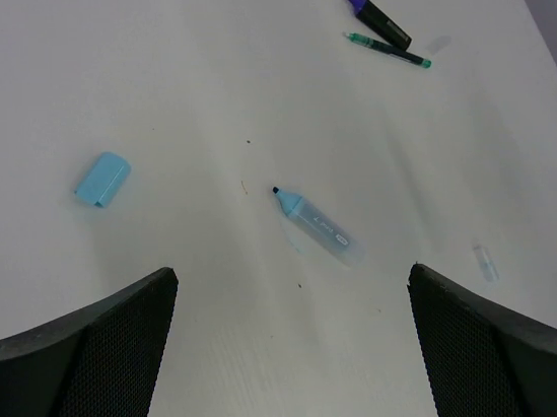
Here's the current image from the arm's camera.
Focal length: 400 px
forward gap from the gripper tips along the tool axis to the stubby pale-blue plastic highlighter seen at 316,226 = 15.0 centimeters
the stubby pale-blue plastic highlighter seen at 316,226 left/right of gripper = right
